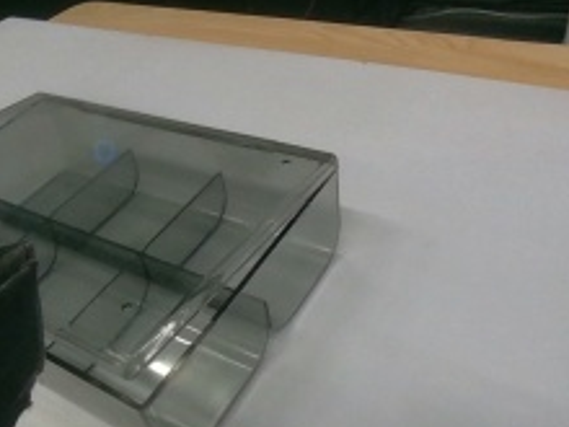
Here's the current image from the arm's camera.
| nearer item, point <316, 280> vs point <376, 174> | point <316, 280> |
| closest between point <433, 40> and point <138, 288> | point <138, 288> |
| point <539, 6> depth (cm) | 185 |
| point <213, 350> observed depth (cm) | 21 |
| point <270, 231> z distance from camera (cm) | 20 |
